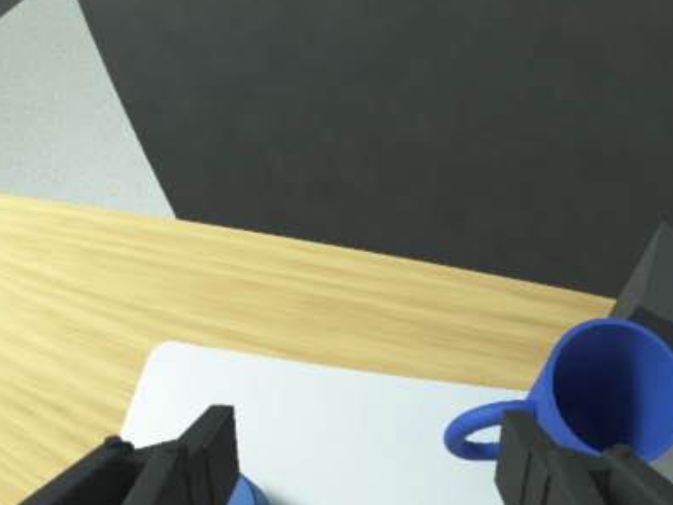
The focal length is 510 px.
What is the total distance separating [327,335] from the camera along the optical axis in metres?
0.322

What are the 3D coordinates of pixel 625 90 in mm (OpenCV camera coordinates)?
(294, -173, 446)

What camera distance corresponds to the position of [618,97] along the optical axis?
45.6cm

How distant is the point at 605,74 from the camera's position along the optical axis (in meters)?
0.443

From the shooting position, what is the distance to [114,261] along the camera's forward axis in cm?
38.6

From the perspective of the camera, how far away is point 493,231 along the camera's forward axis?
0.682 m

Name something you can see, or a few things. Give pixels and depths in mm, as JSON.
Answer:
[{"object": "mug", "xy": [594, 395], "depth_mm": 239}]

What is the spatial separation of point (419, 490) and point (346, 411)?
0.209 feet

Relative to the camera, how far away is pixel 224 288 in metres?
0.355

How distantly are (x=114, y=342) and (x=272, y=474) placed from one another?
0.509 ft

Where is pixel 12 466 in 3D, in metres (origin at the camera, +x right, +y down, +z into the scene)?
(-0.231, 0.143, 0.284)

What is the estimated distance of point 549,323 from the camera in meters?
0.308

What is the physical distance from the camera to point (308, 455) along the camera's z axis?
273mm
